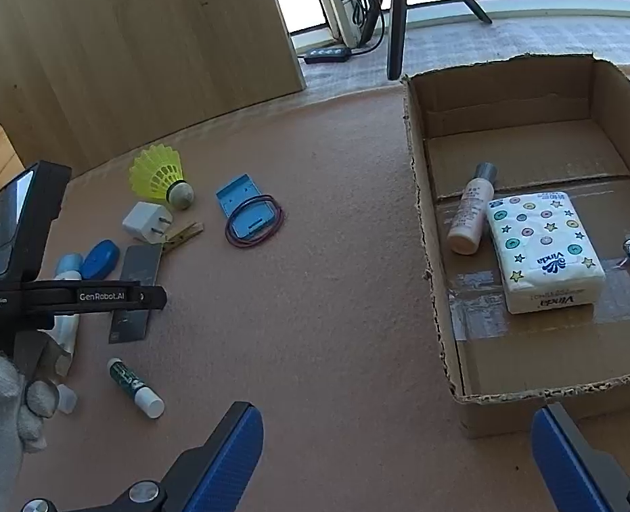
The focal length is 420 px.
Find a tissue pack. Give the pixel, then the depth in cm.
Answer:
(546, 250), 19.4 cm

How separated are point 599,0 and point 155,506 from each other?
71.1 centimetres

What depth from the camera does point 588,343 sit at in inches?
7.23

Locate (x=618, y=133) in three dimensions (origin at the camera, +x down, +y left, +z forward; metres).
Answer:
(-0.102, -0.224, 0.247)

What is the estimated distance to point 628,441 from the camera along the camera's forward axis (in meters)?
0.148

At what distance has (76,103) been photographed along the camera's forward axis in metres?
0.536

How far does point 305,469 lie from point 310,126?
0.326 metres

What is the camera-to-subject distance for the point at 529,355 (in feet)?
0.635

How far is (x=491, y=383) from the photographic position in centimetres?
19.2

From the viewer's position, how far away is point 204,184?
16.74 inches

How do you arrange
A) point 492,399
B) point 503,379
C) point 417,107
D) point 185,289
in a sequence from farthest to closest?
1. point 185,289
2. point 417,107
3. point 503,379
4. point 492,399

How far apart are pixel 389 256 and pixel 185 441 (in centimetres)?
18.6

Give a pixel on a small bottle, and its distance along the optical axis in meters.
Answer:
(471, 213), 0.243 meters

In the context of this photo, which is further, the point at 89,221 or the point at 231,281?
the point at 89,221

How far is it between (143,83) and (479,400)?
0.560 m

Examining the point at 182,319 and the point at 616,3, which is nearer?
the point at 182,319

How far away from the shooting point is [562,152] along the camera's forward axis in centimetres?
27.2

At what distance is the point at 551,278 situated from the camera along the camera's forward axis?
0.183 meters

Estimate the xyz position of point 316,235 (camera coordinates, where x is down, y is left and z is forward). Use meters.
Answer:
(-0.016, -0.001, 0.316)
